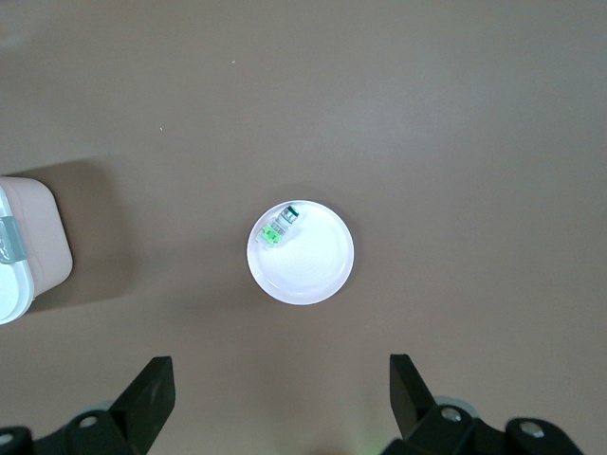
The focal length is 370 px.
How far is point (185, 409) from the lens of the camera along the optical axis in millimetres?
714

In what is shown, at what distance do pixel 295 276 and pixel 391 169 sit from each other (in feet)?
0.816

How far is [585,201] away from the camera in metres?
0.611

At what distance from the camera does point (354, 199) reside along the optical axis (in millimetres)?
632

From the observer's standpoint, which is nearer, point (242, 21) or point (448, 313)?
point (242, 21)

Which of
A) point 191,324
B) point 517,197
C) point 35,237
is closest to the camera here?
point 35,237

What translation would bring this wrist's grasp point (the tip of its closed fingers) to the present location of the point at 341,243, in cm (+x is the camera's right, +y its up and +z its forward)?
(7.4, 3.5, 47.5)

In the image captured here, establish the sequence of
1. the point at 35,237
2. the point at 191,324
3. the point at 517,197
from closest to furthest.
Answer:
the point at 35,237 < the point at 517,197 < the point at 191,324

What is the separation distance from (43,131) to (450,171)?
0.712 m

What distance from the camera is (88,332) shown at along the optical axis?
698mm

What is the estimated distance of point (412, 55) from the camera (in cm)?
59.0

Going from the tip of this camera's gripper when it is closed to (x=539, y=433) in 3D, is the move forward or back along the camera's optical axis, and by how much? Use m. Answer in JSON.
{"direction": "back", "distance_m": 0.072}

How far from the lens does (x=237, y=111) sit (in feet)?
2.028

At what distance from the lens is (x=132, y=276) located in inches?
26.59

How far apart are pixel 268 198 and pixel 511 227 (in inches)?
16.54

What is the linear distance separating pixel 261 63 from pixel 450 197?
1.275 feet

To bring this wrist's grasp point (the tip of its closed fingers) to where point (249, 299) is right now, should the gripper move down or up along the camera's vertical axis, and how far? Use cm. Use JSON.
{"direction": "down", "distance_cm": 6.8}

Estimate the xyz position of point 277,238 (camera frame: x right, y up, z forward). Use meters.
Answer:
(-0.048, -0.016, 0.622)

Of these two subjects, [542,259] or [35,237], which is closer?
[35,237]

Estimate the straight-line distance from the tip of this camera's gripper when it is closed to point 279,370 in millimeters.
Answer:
567

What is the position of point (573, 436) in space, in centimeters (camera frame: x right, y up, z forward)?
(50.0, -38.8, 68.1)

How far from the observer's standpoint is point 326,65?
1.966 feet

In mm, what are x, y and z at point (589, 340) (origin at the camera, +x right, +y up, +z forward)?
(507, -200, 650)

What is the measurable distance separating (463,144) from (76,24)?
2.222ft

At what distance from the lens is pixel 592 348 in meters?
0.652

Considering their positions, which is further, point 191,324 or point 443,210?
point 191,324

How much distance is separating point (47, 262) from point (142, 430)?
0.592 metres
